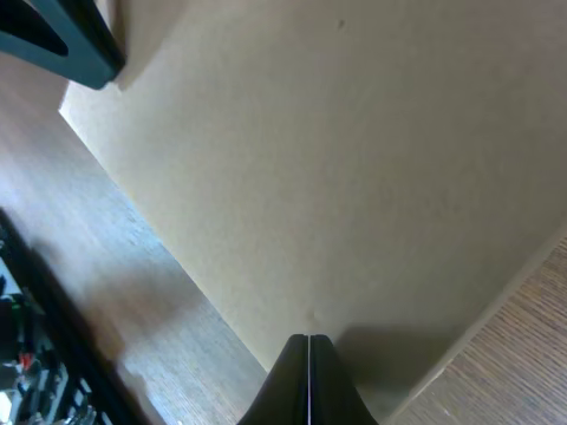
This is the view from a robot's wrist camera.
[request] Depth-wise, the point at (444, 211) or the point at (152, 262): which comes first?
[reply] point at (444, 211)
